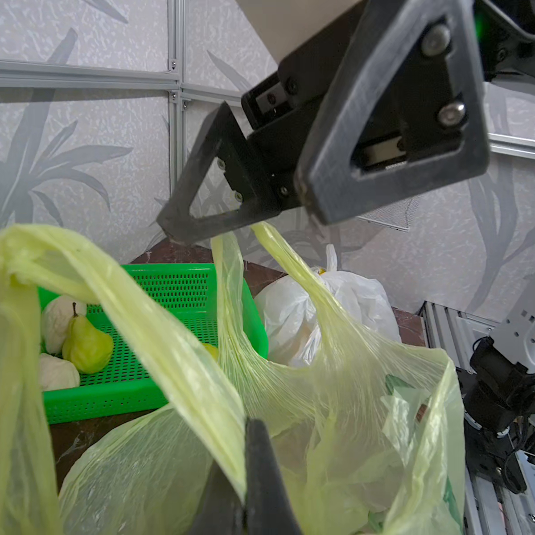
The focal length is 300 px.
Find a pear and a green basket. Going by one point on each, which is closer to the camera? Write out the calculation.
Pear: pixel (88, 346), depth ≈ 45.7 cm
Green basket: pixel (118, 391), depth ≈ 36.1 cm
Comparison: 36.1 < 45.7
Closer: green basket
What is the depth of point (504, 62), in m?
0.17
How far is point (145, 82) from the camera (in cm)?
64.3
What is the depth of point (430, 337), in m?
0.68
